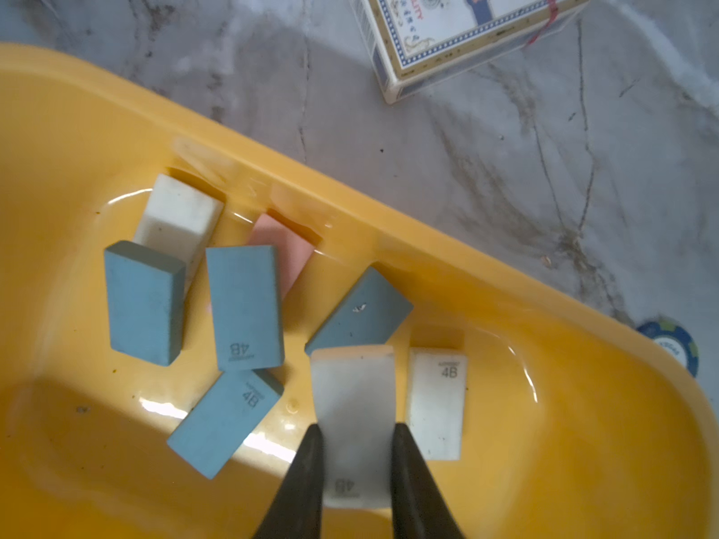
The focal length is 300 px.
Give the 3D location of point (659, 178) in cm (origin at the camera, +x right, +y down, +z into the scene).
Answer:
(14.4, -4.1, 14.6)

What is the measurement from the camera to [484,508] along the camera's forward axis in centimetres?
14.4

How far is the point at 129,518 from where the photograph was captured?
13.1 centimetres

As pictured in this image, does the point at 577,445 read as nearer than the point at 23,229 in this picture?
No

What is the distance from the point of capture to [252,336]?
0.11 m

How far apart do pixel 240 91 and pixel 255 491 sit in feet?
0.54

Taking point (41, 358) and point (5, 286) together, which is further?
point (41, 358)

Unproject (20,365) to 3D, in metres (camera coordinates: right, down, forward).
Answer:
(-0.137, 0.036, 0.122)

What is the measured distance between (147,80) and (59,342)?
11.1cm

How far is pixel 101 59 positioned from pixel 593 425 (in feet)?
0.80

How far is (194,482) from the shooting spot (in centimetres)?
13.5

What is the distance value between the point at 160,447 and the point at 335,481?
9.5 centimetres

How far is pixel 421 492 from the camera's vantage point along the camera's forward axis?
0.07 meters

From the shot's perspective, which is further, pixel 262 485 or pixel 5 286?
pixel 262 485

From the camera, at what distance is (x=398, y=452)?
82 mm

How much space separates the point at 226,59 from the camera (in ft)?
0.42

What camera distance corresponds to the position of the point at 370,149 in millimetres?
136

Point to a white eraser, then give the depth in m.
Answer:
(353, 392), 0.085 m
